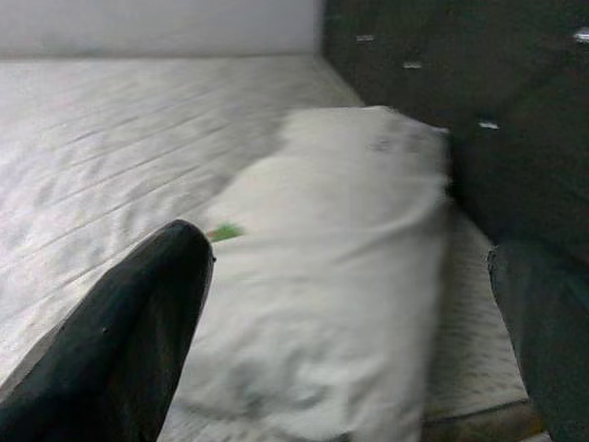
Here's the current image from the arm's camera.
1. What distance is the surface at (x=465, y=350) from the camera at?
0.540 m
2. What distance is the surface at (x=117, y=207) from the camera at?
0.764 m
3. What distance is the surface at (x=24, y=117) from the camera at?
1.040 m
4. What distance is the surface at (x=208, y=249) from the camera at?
0.102 m
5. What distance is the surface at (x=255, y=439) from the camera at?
0.445 m
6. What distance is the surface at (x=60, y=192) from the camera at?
0.800 m
